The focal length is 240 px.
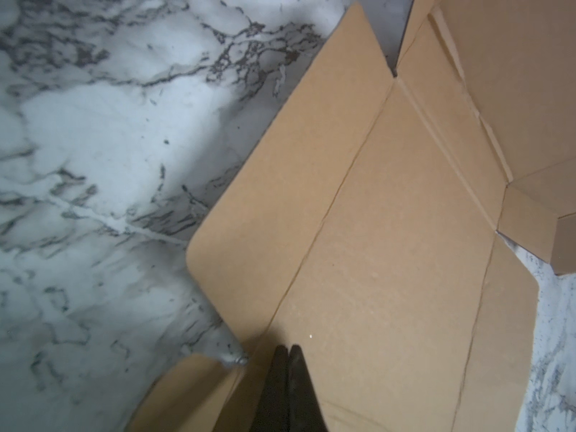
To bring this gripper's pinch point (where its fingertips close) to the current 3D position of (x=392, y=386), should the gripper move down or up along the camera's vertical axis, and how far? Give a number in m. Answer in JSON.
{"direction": "down", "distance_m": 0.031}

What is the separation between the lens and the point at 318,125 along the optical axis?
0.108m

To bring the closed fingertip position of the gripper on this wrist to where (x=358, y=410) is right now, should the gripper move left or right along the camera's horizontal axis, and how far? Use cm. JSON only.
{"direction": "right", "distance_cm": 3.5}

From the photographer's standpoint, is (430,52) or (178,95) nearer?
(178,95)

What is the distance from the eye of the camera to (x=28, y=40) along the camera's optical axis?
6.7cm

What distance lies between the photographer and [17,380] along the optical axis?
0.060 meters

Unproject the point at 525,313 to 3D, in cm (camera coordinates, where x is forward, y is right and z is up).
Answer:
(21.0, 20.3, -7.8)

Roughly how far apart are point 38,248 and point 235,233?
0.180 ft

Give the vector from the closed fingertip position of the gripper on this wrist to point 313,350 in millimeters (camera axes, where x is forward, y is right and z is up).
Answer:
(8, 12, -2)

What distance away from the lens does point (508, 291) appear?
0.655 feet

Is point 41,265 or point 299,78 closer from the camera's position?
point 41,265

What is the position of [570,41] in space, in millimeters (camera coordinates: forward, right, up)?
(127, 143, 83)

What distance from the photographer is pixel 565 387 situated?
0.236 m

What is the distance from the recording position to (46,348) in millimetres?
64

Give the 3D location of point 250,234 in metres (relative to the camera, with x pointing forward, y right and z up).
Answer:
(0.092, -0.014, -0.007)

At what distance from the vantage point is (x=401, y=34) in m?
0.146

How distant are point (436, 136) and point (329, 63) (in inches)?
3.74

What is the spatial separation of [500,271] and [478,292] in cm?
3.9

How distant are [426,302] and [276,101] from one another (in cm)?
13.5

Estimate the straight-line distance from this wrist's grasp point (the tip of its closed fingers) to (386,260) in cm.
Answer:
7.1

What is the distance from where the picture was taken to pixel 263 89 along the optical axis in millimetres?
102

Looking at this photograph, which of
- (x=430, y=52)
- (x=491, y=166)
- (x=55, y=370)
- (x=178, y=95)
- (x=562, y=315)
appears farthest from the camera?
(x=562, y=315)

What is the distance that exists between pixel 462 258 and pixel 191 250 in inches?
7.01

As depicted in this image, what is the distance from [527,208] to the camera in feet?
0.722

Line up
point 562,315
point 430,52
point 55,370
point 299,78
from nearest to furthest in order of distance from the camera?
point 55,370, point 299,78, point 430,52, point 562,315

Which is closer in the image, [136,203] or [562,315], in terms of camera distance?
[136,203]

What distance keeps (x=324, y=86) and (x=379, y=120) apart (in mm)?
40
